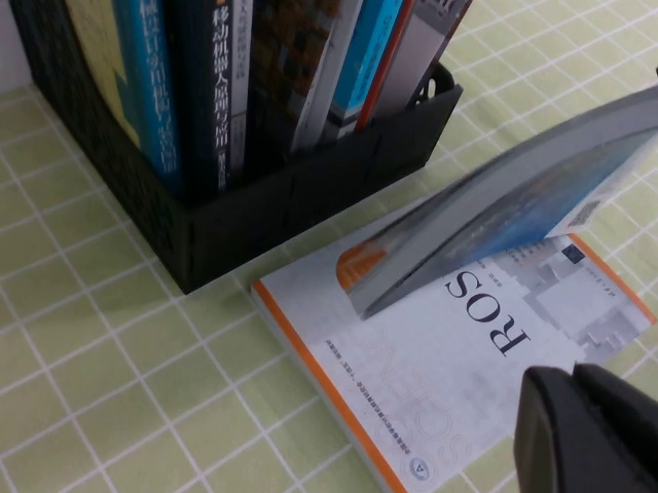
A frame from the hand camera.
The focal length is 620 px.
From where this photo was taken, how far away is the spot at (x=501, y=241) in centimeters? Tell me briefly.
I'd say 51.0 cm.

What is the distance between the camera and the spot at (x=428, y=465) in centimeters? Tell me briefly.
42.3 cm or so.

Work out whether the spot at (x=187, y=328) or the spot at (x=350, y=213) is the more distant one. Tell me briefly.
That's the spot at (x=350, y=213).

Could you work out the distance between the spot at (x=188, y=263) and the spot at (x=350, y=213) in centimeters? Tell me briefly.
It comes to 16.3 cm.

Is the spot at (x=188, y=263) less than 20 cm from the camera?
No

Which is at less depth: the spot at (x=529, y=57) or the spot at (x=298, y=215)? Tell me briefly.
Going with the spot at (x=298, y=215).

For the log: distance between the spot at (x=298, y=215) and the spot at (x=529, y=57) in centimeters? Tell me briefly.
My estimate is 37.8 cm.

